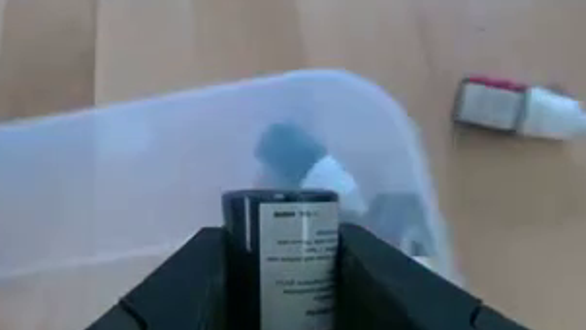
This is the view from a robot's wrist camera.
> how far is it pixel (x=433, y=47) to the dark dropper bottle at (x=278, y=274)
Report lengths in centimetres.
19.7 cm
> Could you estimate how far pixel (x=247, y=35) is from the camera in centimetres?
28.2 cm
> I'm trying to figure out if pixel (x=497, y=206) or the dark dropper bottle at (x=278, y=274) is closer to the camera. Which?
The dark dropper bottle at (x=278, y=274)
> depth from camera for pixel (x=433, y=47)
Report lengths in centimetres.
26.9 cm
